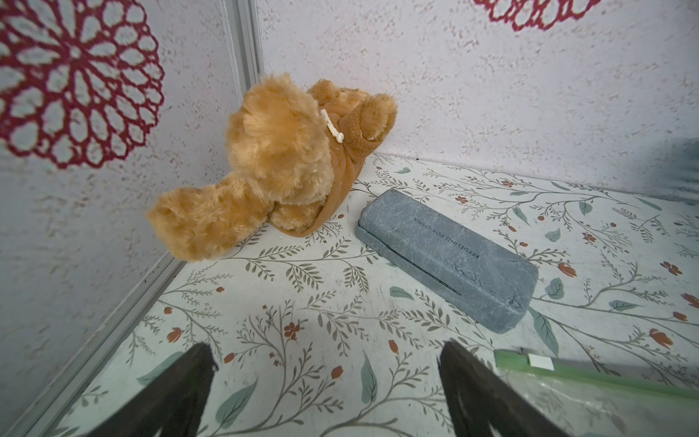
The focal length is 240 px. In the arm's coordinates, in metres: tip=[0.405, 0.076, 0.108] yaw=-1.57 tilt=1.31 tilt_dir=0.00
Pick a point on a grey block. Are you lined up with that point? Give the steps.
Grey block: at (481, 278)
Spot straight below the gripper: (332, 418)
Gap right in the picture ≈ 0.127 m
Gap up in the picture ≈ 0.084 m
Picture right, in the arm's axes = (cos(yaw), sin(yaw)) = (cos(-1.57), sin(-1.57)) = (0.001, -1.000)
Picture up, in the arm's axes = (-sin(yaw), cos(yaw)) = (1.000, 0.001)
Move = gap right × picture right + gap up × picture up = 0.127 × (0.001, -1.000) + 0.084 × (1.000, 0.001) = (0.084, -0.127) m
Goal = tip + move = (0.405, 0.076) + (0.084, -0.127) = (0.489, -0.051) m
Length of the move = √(0.084² + (-0.127)²) = 0.152 m
Lined up (within 0.02 m)? 0.152 ≥ 0.02, so no
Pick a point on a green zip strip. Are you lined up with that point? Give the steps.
Green zip strip: at (513, 361)
Spot straight below the gripper: (332, 418)
Gap right in the picture ≈ 0.142 m
Gap up in the picture ≈ 0.034 m
Picture right, in the arm's axes = (cos(yaw), sin(yaw)) = (cos(-1.57), sin(-1.57)) = (0.001, -1.000)
Picture up, in the arm's axes = (-sin(yaw), cos(yaw)) = (1.000, 0.001)
Move = gap right × picture right + gap up × picture up = 0.142 × (0.001, -1.000) + 0.034 × (1.000, 0.001) = (0.034, -0.142) m
Goal = tip + move = (0.405, 0.076) + (0.034, -0.142) = (0.439, -0.066) m
Length of the move = √(0.034² + (-0.142)²) = 0.146 m
Lined up (within 0.02 m)? 0.146 ≥ 0.02, so no
